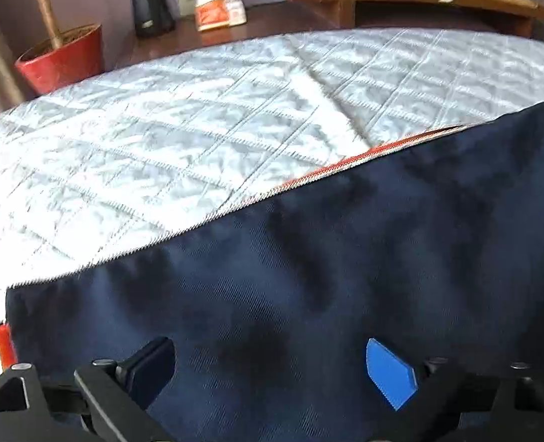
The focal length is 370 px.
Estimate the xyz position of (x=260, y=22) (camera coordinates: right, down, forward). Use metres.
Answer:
(-0.031, -0.529, 0.880)

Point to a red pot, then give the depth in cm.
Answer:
[66, 59], 72.8 cm

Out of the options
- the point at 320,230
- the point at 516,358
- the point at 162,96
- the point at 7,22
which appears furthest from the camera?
the point at 7,22

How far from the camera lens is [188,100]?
12.90 inches

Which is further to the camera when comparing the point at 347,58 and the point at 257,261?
the point at 347,58

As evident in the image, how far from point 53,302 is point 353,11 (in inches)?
37.81

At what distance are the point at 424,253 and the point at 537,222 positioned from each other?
91 mm

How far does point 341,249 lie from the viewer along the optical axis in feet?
0.62

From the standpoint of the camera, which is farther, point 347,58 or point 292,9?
point 292,9

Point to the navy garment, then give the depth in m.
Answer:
[324,242], 0.194 m

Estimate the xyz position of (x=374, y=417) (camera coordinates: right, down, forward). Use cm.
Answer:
(4.4, 8.3, 13.7)

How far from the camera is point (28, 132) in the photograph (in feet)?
1.09

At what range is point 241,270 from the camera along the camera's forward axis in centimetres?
18.5

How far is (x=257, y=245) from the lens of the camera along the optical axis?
194 mm

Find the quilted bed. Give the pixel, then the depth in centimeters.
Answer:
(154, 126), 30.1 centimeters

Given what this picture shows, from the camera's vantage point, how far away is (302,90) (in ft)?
1.06

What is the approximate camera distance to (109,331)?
0.541ft

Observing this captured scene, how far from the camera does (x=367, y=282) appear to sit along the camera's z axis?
0.18 meters

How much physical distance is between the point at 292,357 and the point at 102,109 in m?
0.31

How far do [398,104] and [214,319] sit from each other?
24.4cm
